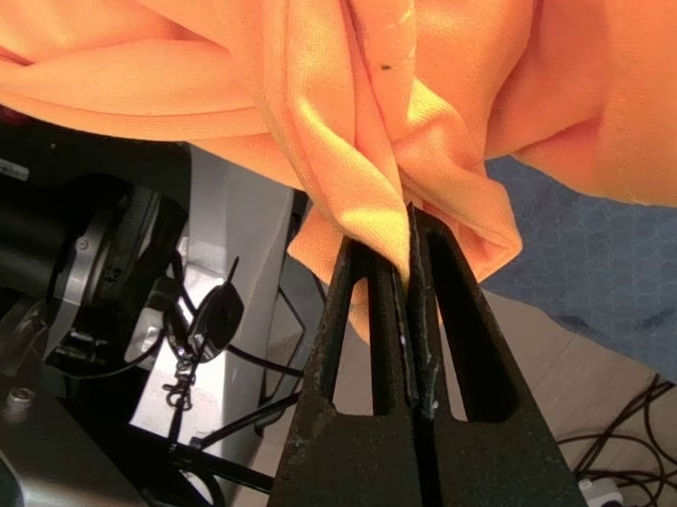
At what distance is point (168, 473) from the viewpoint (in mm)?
268

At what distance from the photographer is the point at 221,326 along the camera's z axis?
0.434m

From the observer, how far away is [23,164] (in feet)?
1.773

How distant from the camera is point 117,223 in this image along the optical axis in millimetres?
602

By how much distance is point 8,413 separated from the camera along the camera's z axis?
260mm

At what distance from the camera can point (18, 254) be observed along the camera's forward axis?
587 millimetres

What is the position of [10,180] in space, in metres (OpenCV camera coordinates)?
(-0.302, -0.067, 0.568)

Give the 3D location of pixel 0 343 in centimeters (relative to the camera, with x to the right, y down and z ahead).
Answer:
(-18.5, 4.9, 33.8)

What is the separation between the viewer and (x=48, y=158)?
535mm

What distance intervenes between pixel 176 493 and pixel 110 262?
40.5 centimetres

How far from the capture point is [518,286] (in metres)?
0.237

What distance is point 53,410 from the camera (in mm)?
275

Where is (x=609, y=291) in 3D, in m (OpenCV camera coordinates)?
(0.095, 0.013, 0.217)
